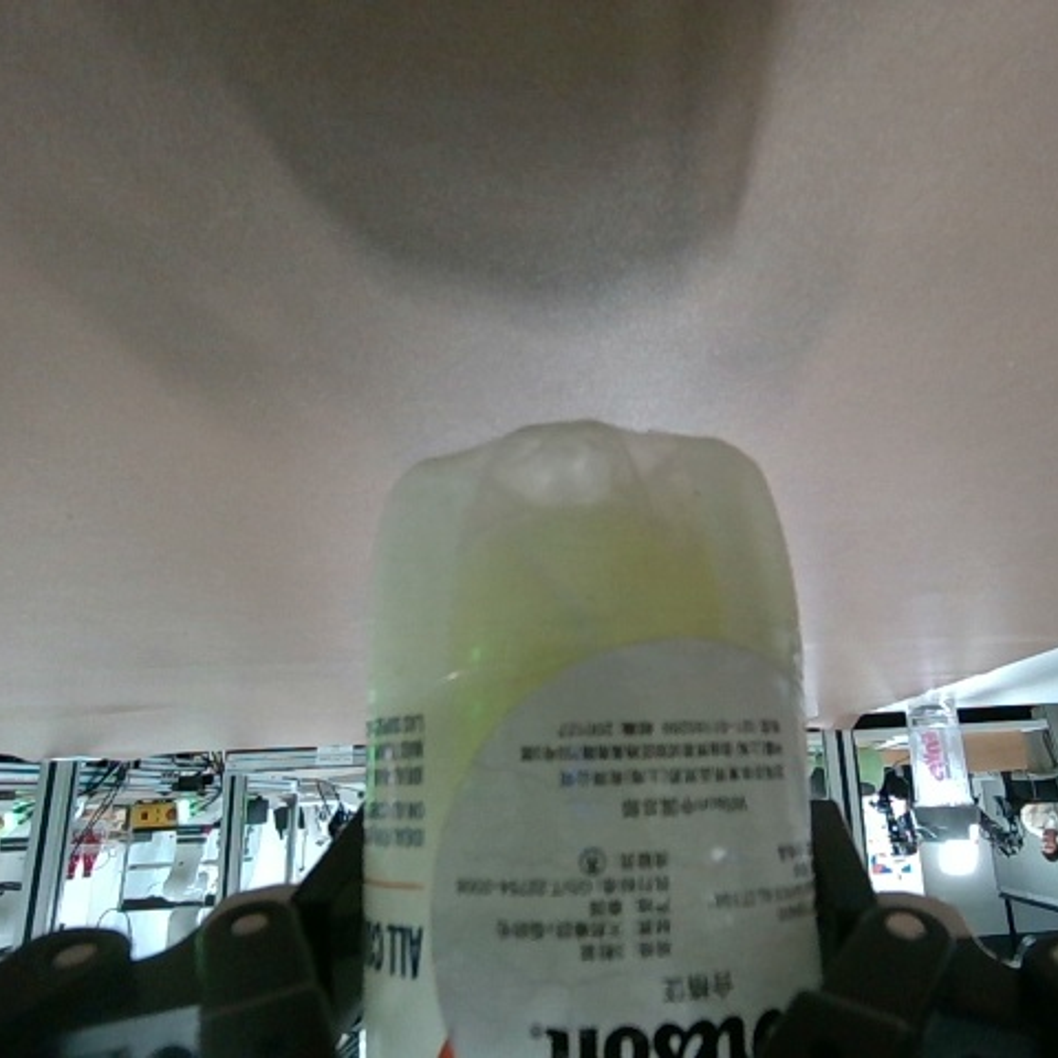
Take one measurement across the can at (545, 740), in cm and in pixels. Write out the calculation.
Actual size: about 6.5 cm
Opposite edges: (369, 740), (805, 740)
Apparent size = 805 - 369 = 436 px
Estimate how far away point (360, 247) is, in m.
0.152
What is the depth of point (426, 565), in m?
0.126
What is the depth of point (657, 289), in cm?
17.0
